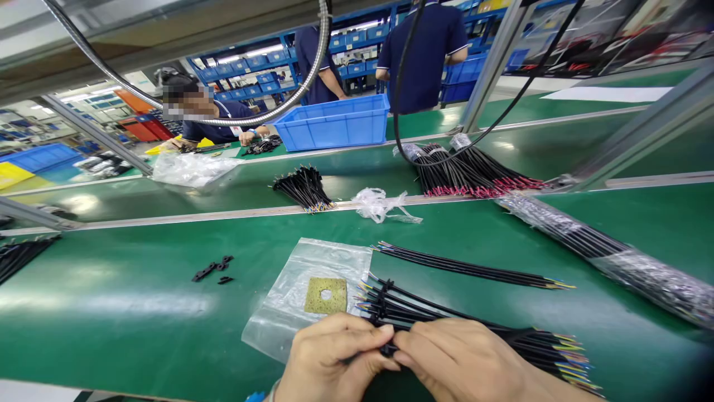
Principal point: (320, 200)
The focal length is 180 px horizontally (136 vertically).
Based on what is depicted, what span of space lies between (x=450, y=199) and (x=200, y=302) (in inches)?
24.51

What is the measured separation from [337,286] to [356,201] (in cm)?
26.0

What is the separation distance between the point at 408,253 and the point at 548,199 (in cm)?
35.2

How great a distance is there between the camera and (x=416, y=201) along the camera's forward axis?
44.6cm

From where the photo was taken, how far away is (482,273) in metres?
0.285

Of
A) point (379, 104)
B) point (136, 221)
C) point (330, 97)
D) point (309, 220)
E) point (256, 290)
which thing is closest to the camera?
point (256, 290)

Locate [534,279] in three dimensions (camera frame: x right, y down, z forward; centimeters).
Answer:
(32.5, 16.0, 26.6)

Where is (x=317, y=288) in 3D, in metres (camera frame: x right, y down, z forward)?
(-0.008, 0.206, 0.311)

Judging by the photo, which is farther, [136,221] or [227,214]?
[136,221]

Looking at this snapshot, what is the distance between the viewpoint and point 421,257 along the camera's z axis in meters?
0.322

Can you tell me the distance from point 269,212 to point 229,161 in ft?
1.785

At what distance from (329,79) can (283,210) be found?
1.576 m

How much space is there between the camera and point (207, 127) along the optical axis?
1179mm

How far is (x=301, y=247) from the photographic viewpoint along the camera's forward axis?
1.287 feet

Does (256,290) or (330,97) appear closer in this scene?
(256,290)

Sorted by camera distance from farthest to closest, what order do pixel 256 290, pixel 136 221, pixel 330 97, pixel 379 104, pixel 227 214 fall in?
pixel 330 97 > pixel 379 104 > pixel 136 221 > pixel 227 214 > pixel 256 290

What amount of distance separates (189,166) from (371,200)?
31.42 inches

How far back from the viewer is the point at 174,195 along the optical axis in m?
0.865

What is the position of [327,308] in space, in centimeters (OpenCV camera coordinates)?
(0.9, 22.9, 28.2)

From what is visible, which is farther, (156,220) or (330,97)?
(330,97)

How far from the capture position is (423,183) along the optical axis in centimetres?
48.3

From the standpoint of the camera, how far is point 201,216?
0.560 metres

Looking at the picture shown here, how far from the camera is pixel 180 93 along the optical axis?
3.061ft
